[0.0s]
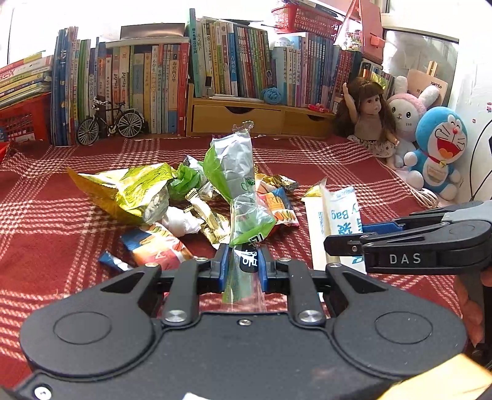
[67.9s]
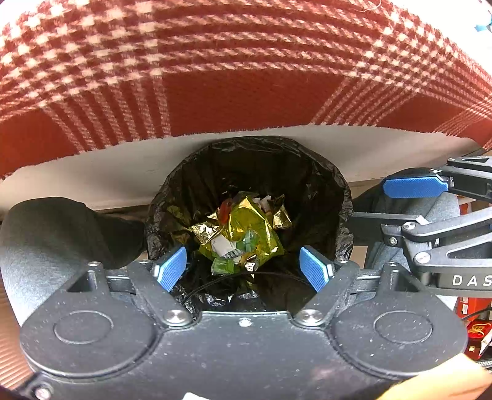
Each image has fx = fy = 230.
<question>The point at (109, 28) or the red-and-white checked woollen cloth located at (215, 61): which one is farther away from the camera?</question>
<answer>red-and-white checked woollen cloth located at (215, 61)</answer>
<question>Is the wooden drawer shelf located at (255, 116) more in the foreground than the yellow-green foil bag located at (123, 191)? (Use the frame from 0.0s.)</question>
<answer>No</answer>
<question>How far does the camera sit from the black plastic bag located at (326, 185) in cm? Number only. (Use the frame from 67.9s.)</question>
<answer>34.4</answer>
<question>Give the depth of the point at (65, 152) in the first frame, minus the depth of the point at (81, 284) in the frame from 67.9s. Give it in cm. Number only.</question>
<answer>31.0</answer>
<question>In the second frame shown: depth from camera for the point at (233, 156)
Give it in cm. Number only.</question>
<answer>33.5</answer>
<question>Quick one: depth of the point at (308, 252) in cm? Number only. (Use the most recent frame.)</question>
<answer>12.3</answer>
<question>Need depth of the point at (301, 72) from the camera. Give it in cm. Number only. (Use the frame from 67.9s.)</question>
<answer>12.7</answer>
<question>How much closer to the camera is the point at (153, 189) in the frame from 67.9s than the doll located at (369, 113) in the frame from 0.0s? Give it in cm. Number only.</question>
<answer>11.8</answer>
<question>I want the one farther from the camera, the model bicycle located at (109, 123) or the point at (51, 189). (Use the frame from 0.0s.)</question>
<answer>model bicycle located at (109, 123)</answer>
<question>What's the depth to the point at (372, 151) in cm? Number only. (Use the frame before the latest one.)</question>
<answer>61.7</answer>
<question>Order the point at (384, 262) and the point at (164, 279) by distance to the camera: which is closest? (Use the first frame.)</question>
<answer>point at (164, 279)</answer>
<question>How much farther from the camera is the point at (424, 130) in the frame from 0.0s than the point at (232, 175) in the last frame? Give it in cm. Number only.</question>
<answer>6.9</answer>
